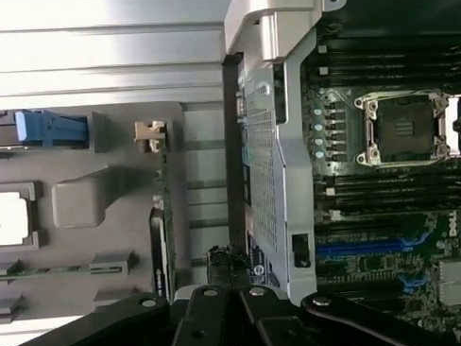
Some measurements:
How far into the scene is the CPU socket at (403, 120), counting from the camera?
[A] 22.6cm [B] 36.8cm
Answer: B
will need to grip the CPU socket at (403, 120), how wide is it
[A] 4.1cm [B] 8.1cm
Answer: B
